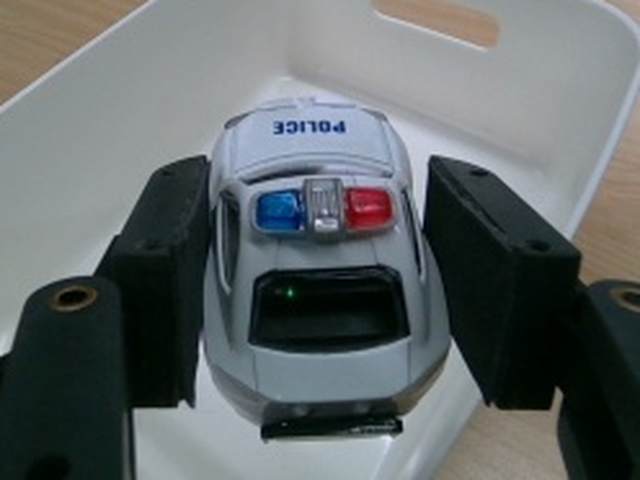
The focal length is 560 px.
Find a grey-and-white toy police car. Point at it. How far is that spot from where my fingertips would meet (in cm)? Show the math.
Where the fingertips would meet: pixel (314, 213), depth ≈ 11.2 cm
Grey-and-white toy police car: pixel (326, 326), depth ≈ 7.8 cm
Ahead = object depth - fingertip depth = 7.8 - 11.2 = -3.4 cm
Right of the fingertips ≈ -0.1 cm
Down from the fingertips ≈ 1.3 cm
Total distance = sqrt(ahead^2 + right^2 + down^2) = sqrt((-3.4)^2 + (-0.1)^2 + 1.3^2) = 3.6 cm
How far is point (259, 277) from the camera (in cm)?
7.7
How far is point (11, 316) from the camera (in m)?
0.266
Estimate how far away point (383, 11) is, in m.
0.397
